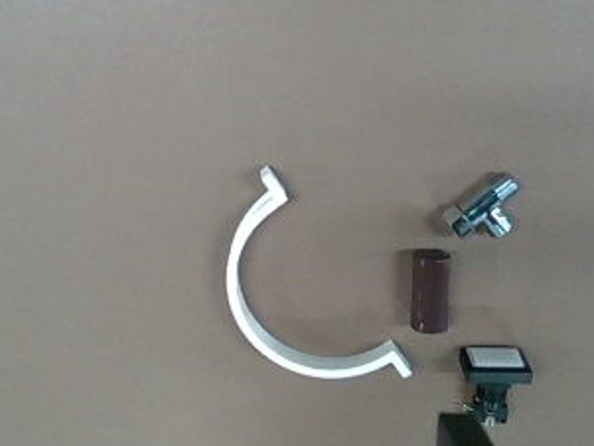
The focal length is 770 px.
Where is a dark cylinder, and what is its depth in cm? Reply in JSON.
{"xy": [431, 265], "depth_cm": 58.4}
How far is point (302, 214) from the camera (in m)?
0.604
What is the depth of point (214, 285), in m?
0.618
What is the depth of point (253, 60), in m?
0.582
